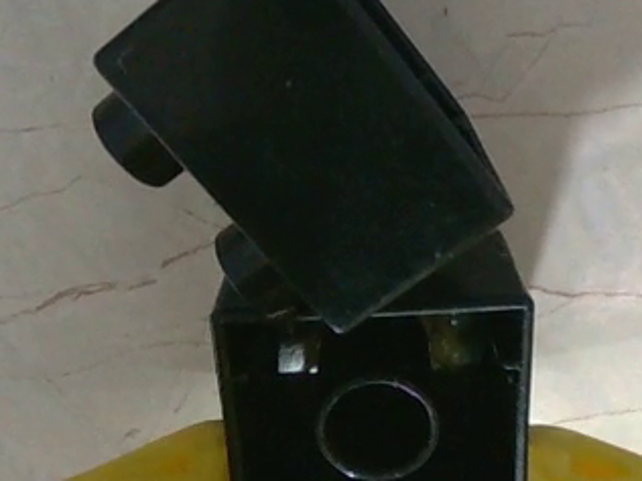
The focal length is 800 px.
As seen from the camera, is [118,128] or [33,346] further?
[33,346]

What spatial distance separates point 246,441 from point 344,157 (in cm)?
3.4

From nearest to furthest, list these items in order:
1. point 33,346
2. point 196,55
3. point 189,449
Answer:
point 196,55, point 189,449, point 33,346

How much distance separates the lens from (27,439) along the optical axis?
114mm

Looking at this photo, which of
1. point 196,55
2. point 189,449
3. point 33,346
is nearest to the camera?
point 196,55

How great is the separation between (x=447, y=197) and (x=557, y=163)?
3.4 centimetres

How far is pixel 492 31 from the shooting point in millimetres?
90

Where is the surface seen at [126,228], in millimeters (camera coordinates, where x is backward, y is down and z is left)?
(-101, -2, 24)

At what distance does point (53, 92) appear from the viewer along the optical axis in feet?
0.310

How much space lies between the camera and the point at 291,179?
0.067 m

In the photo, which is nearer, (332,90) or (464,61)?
(332,90)

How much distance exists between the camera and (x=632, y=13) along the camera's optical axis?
0.290 feet

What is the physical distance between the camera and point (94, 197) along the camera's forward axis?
0.100 metres

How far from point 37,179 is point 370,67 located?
0.171 feet

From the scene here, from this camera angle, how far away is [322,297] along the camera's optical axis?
0.233 ft

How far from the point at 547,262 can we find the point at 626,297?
0.012m

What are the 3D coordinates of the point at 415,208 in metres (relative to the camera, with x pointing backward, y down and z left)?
(-0.068, -0.003, -0.008)

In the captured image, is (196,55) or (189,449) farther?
(189,449)

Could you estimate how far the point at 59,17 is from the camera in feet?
0.298

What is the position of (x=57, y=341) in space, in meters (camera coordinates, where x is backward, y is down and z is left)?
(-0.108, 0.013, 0.034)

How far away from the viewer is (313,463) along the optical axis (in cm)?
8.5

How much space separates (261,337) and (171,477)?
0.63 inches

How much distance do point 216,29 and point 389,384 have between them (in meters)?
0.039
